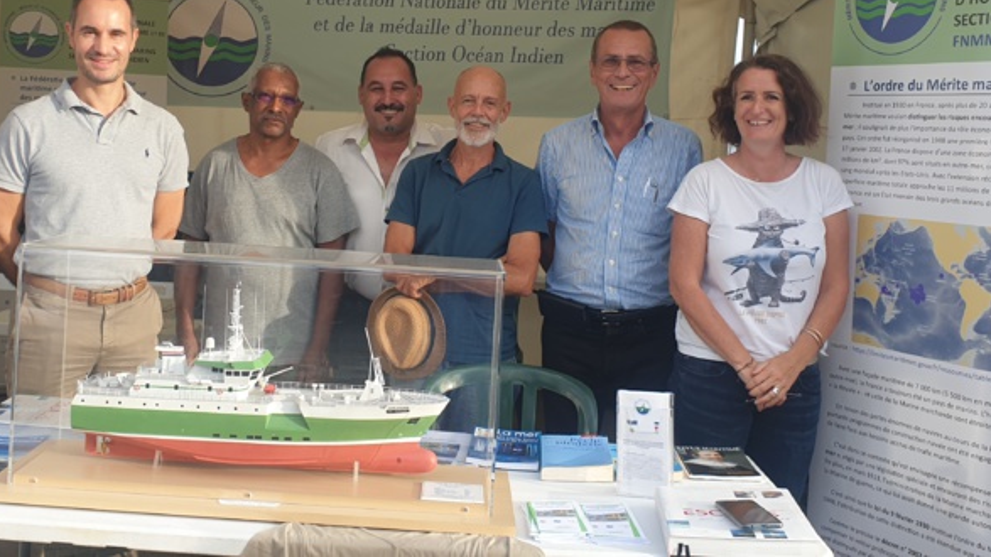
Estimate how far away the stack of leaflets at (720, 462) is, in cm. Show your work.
Edge pixels: (679, 469), (761, 471)
Actual span: about 22.0 cm
Span in the image = sqrt((761 - 679)^2 + (471 - 469)^2) = 82 px
Focal length: about 1010 px
Depth = focal length * actual span / span in the image = 1010 * 22.0 / 82 = 271.0 cm
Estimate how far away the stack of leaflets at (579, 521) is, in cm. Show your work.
Edge pixels: (527, 520), (639, 526)
Actual span: about 25.7 cm
Span in the image = sqrt((639 - 527)^2 + (526 - 520)^2) = 112 px
Depth = focal length * actual span / span in the image = 1010 * 25.7 / 112 = 231.8 cm
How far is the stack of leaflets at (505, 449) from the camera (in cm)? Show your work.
Edge pixels: (468, 448), (539, 451)
Actual span: about 19.4 cm
Span in the image = sqrt((539 - 468)^2 + (451 - 448)^2) = 71 px
Depth = focal length * actual span / span in the image = 1010 * 19.4 / 71 = 276.0 cm
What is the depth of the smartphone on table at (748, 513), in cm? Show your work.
Edge pixels: (715, 502), (780, 524)
Actual span: about 15.6 cm
Span in the image = sqrt((780 - 715)^2 + (524 - 502)^2) = 69 px
Depth = focal length * actual span / span in the image = 1010 * 15.6 / 69 = 228.3 cm
